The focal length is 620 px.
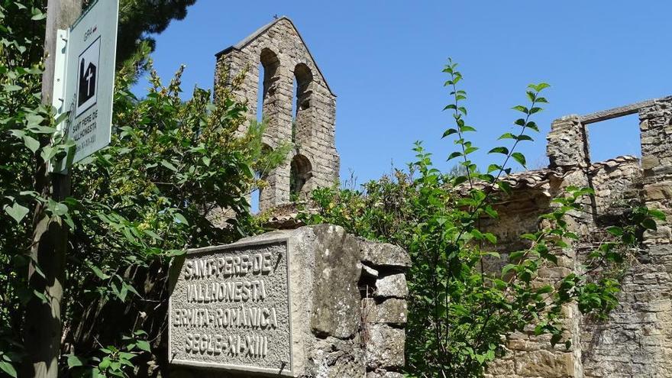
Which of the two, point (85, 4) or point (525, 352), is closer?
point (85, 4)

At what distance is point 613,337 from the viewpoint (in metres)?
8.84

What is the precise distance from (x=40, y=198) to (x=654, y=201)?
8643 mm

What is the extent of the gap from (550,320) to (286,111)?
35.8 feet

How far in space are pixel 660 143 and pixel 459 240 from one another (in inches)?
266

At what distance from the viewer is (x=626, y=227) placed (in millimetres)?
3588

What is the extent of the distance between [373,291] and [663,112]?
24.7 ft

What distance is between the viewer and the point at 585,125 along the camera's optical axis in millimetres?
9711

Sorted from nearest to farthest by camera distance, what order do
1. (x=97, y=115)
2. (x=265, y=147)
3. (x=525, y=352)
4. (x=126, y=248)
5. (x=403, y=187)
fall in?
(x=97, y=115)
(x=126, y=248)
(x=403, y=187)
(x=525, y=352)
(x=265, y=147)

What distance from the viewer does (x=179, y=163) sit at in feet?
13.4

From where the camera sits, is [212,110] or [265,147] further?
[265,147]

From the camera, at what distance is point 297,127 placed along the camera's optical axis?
15.3 meters

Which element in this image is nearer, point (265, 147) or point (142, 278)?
point (142, 278)

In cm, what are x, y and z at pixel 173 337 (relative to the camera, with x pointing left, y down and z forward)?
(91, 83, 345)

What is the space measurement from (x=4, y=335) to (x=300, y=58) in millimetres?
12982

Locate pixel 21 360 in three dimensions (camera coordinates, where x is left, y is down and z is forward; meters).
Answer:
(1.36, 0.74, 2.66)

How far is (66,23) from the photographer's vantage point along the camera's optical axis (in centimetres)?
286

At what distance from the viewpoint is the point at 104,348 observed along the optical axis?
139 inches

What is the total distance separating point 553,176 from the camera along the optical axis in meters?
7.46

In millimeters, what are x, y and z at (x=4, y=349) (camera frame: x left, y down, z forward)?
(1485, 718, 2762)

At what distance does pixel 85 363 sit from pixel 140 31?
663cm

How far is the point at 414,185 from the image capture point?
5.64 meters

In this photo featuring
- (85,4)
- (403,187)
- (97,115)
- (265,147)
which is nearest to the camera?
(97,115)
